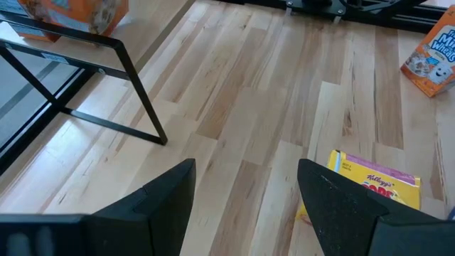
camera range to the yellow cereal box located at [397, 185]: 18.2 centimeters
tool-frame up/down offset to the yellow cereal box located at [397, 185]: Down 4.8 centimeters
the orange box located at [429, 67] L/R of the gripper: Right
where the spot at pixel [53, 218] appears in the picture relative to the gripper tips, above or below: Below
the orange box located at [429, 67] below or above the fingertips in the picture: Above
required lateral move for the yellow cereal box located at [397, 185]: Right
